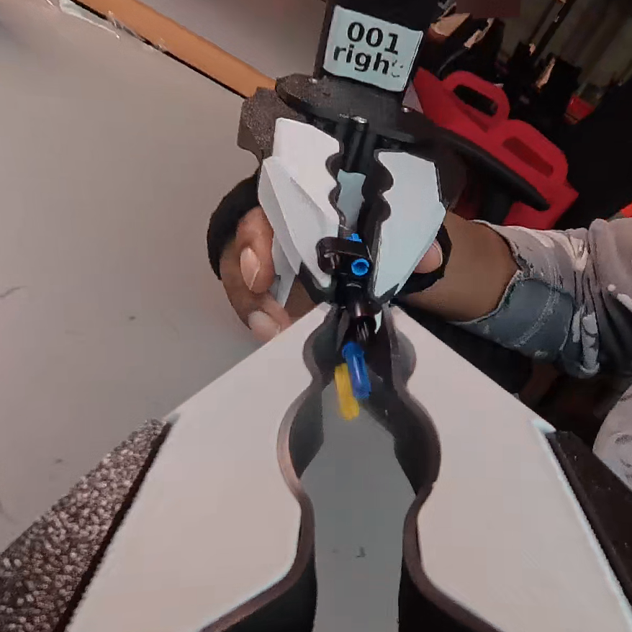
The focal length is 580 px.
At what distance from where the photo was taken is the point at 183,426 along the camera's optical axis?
0.096m

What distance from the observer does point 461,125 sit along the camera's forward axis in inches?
41.58

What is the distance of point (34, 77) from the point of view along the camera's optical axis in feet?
1.559

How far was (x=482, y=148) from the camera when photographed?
98.0cm

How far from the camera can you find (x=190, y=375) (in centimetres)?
28.9

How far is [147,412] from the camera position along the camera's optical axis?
0.258 metres

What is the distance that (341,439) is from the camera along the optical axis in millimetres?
303

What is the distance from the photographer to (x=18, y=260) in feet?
0.987

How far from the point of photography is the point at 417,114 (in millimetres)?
273

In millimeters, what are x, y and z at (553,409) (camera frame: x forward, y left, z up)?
(799, -344, -135)
